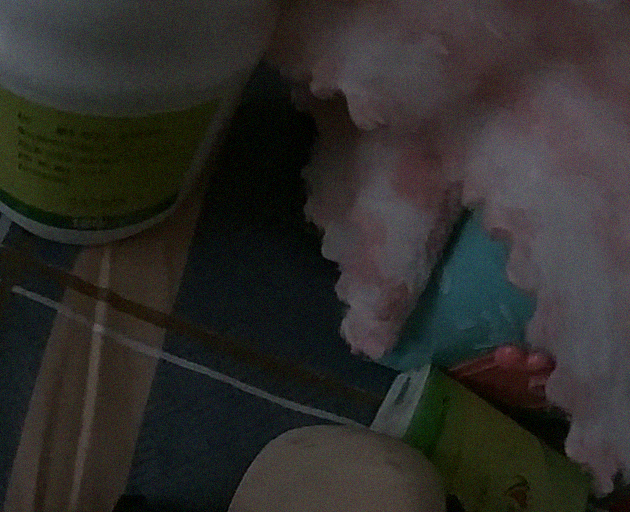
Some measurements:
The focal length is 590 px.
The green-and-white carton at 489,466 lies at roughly 10 cm from the camera.
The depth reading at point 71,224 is 9 cm.
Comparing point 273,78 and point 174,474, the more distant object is point 273,78.
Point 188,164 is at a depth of 9 cm.
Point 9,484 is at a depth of 8 cm.
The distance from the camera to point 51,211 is 9 cm.
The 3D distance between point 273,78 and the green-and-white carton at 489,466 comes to 10 cm.
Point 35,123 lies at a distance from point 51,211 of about 2 cm.
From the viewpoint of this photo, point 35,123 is 7 cm away.
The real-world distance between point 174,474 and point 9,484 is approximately 3 cm.
